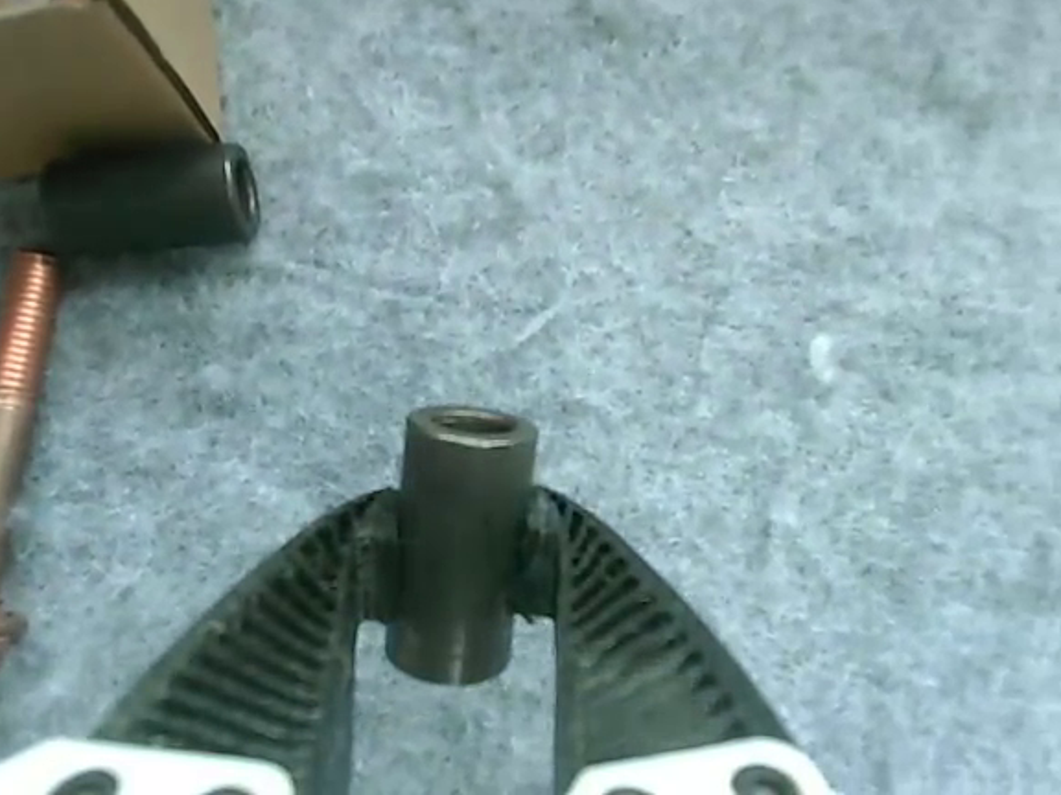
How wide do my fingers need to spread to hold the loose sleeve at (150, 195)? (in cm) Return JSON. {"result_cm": 2.0}
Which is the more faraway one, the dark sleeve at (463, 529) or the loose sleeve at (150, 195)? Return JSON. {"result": "loose sleeve"}
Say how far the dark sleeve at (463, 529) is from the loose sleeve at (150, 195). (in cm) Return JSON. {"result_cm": 8.5}
